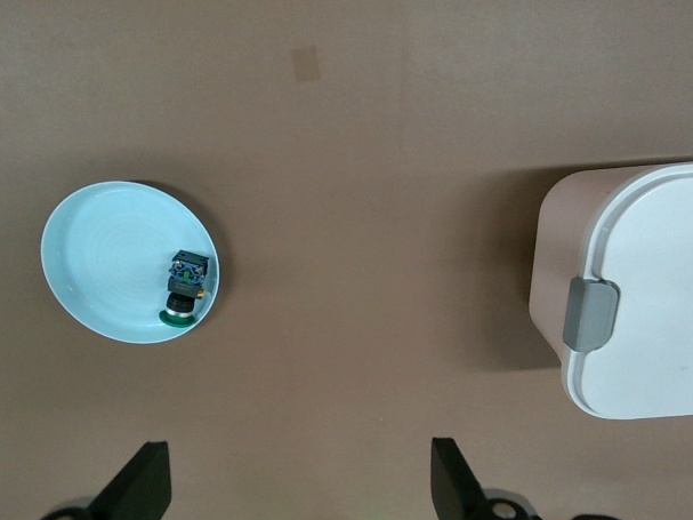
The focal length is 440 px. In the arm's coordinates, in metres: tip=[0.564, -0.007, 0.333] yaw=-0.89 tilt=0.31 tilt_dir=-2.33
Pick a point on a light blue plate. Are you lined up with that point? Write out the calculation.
Light blue plate: at (115, 233)
Spot straight below the gripper: (307, 214)
Offset right in the picture ≈ -0.208 m
Offset up in the picture ≈ -0.013 m
Picture right, in the arm's axes = (cos(yaw), sin(yaw)) = (cos(-0.89), sin(-0.89)) = (0.629, -0.777)
Picture up, in the arm's axes = (-sin(yaw), cos(yaw)) = (0.777, 0.629)
Move = offset right × picture right + offset up × picture up = -0.208 × (0.629, -0.777) + (-0.013) × (0.777, 0.629) = (-0.141, 0.153) m
New position = tip + move = (0.564, -0.007) + (-0.141, 0.153) = (0.423, 0.146) m
Distance to move = √((-0.141)² + 0.153²) = 0.208 m
Lined up (within 0.02 m)? 0.208 ≥ 0.02, so no
